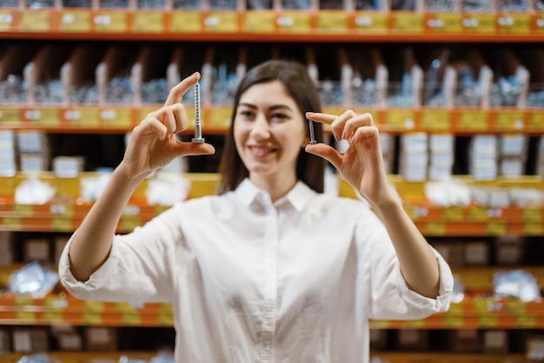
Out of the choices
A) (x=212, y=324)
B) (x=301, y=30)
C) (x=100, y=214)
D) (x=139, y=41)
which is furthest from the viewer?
(x=139, y=41)

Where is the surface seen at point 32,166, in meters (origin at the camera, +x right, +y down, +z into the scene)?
(-1.03, -0.07, 2.45)

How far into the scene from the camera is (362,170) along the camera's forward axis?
3.95ft

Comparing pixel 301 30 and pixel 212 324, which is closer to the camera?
pixel 212 324

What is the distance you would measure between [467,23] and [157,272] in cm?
163

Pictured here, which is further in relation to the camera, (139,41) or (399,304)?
(139,41)

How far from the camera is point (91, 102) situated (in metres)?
2.39

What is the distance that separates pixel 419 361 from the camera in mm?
2561

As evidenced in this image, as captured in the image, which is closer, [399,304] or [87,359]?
[399,304]

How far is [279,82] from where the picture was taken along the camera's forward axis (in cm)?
151

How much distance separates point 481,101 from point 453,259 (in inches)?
28.2

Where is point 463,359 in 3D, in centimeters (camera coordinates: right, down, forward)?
(86, 81, 256)

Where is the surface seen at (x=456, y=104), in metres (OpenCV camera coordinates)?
(0.78, -0.32, 2.39)

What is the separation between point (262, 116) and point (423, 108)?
1.11m

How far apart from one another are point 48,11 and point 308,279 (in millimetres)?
1612

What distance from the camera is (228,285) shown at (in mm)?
1407

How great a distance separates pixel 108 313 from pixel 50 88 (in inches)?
38.6

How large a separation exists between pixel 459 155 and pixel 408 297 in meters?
1.63

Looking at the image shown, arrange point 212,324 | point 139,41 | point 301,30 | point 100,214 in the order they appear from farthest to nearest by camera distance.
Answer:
point 139,41 > point 301,30 > point 212,324 > point 100,214

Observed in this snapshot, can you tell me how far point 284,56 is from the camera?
2.67 meters

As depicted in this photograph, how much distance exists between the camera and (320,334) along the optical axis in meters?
1.42

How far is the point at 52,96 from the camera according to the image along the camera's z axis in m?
2.39

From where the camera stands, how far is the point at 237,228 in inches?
59.3
